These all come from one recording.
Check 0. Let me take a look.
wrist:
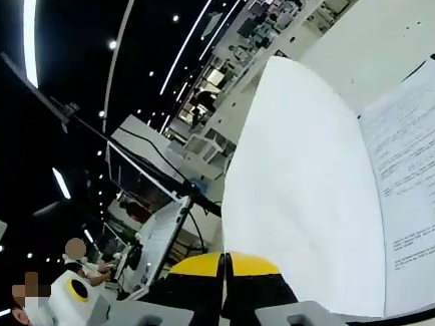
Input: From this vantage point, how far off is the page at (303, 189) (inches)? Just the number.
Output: 6
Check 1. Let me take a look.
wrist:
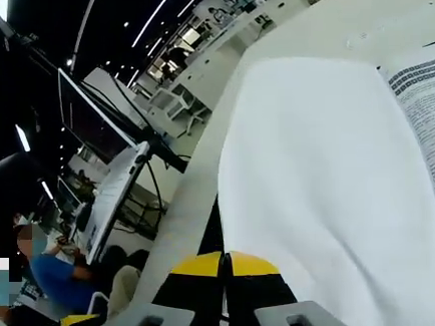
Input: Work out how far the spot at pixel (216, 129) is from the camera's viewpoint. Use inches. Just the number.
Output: 22
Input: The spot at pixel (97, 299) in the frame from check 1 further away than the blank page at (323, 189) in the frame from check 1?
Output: Yes
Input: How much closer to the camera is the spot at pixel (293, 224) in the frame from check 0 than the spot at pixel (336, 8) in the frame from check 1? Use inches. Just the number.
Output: 12
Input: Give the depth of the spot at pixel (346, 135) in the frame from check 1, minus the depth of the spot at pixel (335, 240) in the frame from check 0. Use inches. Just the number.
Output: 2
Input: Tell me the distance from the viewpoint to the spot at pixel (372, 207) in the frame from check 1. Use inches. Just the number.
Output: 5
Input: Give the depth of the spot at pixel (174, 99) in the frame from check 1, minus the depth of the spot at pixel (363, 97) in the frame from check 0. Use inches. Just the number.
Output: 106
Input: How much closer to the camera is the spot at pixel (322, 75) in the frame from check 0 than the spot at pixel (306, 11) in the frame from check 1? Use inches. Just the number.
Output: 3
